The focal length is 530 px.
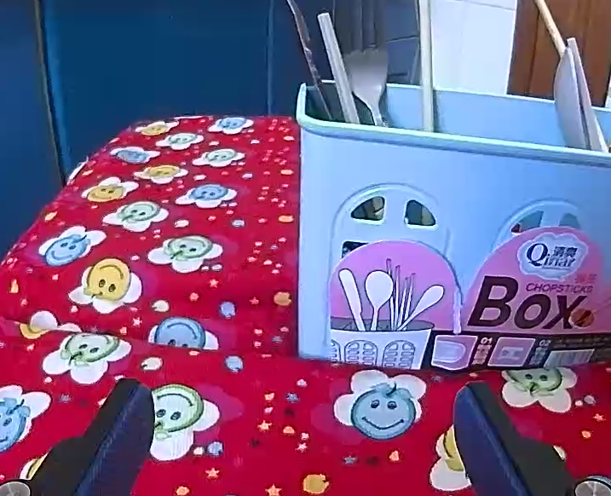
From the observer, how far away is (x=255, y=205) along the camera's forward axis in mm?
349

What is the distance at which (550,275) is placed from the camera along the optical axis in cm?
19.7

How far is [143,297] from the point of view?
278mm

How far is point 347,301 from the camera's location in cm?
20.9

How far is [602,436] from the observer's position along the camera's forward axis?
184mm

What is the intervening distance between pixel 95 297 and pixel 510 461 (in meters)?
0.243

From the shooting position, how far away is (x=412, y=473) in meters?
0.178

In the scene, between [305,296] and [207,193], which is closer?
[305,296]

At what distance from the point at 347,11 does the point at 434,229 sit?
109.5 centimetres

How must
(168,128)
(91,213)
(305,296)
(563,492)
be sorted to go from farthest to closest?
(168,128)
(91,213)
(305,296)
(563,492)

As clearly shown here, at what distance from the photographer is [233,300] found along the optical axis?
0.923 feet

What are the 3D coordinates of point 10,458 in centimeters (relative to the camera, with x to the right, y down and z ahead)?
(-11.6, 8.3, 17.2)

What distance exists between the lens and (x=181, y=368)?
0.730 ft

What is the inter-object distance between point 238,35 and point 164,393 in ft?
2.640

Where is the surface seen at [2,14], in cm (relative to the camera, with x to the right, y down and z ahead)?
(-37.0, -28.5, 51.9)

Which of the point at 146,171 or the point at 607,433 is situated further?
the point at 146,171

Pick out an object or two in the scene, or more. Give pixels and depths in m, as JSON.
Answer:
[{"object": "utensil box", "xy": [479, 255], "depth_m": 0.194}]

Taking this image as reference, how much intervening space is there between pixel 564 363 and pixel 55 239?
0.296 meters
